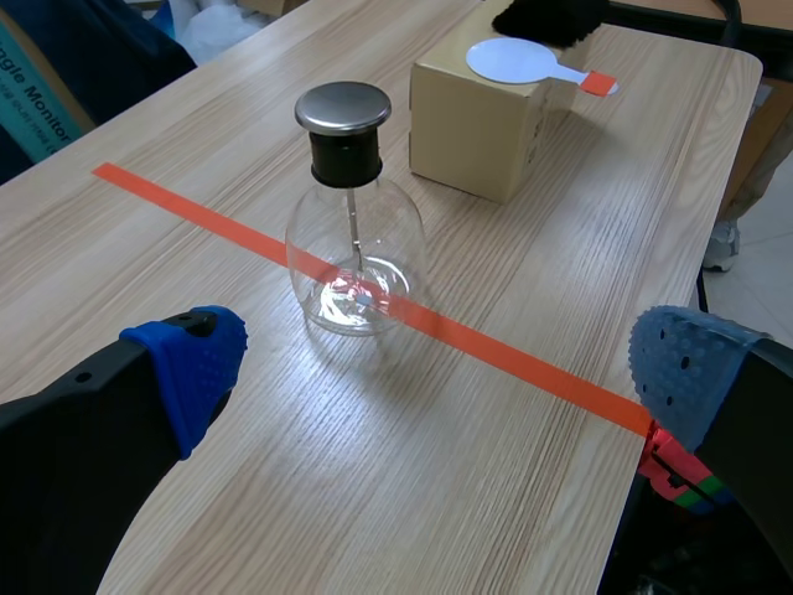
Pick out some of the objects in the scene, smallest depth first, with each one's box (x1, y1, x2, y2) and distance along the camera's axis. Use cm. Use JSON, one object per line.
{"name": "clear glass bottle", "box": [286, 82, 426, 336], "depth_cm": 29.1}
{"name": "orange tape strip", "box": [93, 164, 651, 438], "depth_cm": 30.2}
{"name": "beige cardboard box", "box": [410, 0, 587, 203], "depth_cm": 38.9}
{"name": "white plastic bag", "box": [175, 4, 266, 64], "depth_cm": 199.2}

